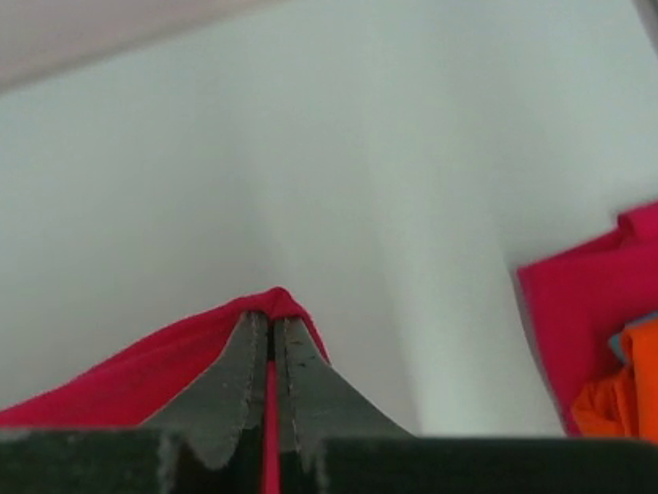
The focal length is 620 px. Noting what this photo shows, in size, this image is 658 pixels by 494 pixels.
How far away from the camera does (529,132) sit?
572mm

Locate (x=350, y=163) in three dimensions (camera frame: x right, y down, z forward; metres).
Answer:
(0.019, -0.078, 0.587)

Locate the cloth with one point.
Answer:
(130, 374)

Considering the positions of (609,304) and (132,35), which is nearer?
(609,304)

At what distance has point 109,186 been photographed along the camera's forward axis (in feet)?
2.025

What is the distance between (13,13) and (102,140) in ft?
0.494

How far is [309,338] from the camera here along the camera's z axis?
4.88 inches

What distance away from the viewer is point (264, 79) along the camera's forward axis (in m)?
0.624

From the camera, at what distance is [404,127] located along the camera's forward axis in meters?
0.589

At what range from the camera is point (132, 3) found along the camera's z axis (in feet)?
2.045

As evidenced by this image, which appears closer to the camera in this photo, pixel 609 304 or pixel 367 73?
pixel 609 304

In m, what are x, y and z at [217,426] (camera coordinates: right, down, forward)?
(-0.014, 0.023, 0.079)

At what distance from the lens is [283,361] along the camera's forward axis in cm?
10.8

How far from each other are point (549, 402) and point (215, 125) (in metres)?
0.397

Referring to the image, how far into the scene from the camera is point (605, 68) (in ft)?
1.897

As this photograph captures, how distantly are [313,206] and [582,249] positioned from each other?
0.764 ft

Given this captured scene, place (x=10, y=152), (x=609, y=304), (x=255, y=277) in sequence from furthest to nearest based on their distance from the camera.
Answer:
1. (x=10, y=152)
2. (x=255, y=277)
3. (x=609, y=304)

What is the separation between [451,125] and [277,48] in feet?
0.640
